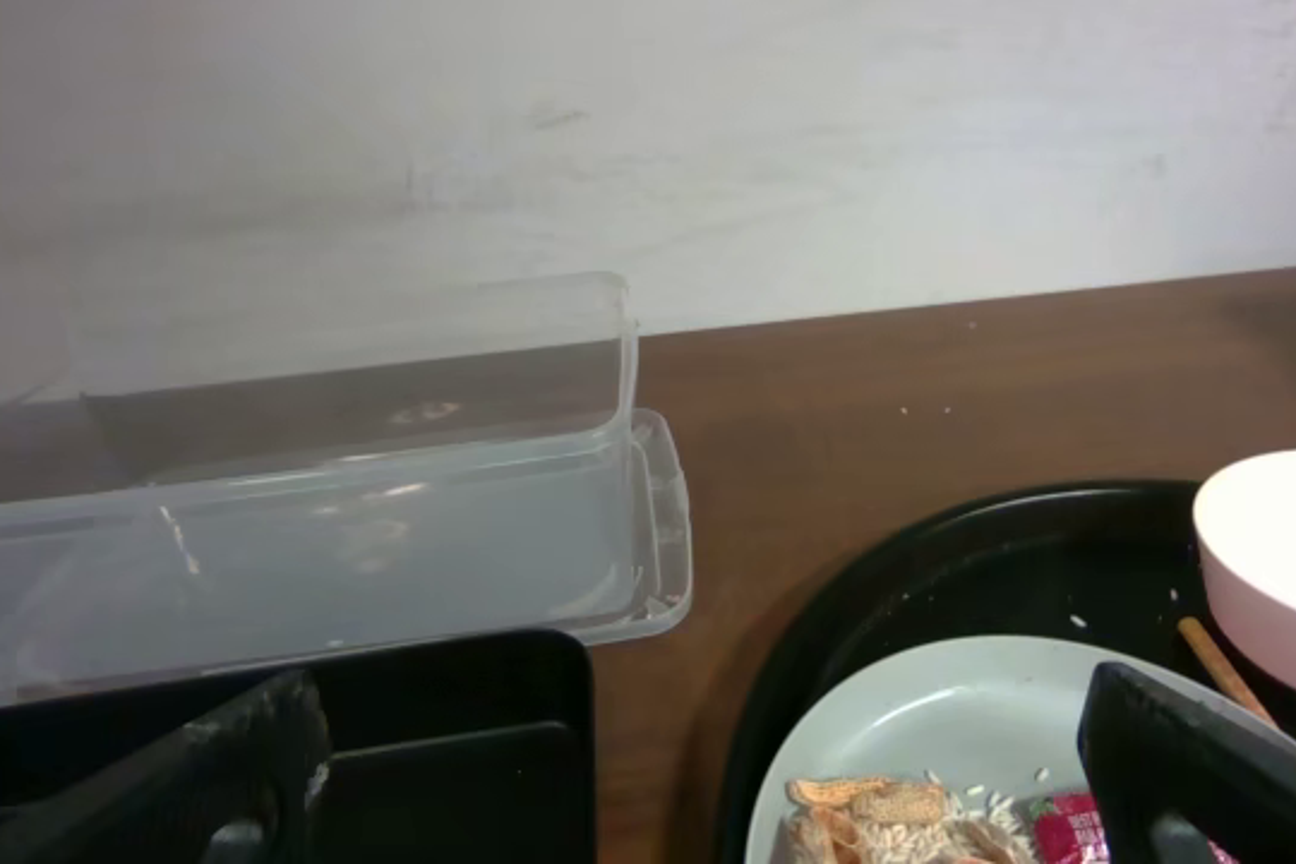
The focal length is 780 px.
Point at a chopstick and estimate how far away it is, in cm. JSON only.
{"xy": [1227, 680], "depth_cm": 29.0}
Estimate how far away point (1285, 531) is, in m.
0.334
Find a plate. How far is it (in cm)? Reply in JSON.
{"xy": [961, 709], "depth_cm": 28.7}
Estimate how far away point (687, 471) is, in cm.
45.3
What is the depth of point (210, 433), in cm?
52.3
